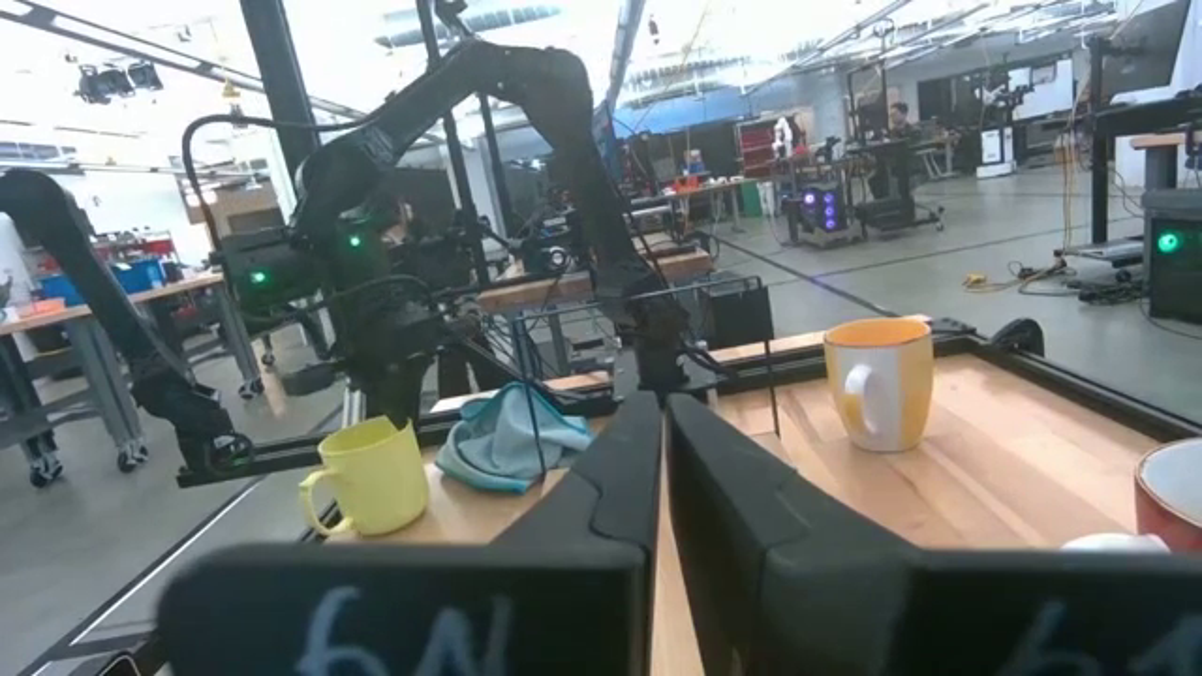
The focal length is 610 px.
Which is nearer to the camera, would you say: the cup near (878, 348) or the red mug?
The red mug is nearer the lens.
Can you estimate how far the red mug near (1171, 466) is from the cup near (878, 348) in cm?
It comes to 26.1 cm.
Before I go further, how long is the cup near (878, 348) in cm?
I make the cup near (878, 348) about 12.3 cm.
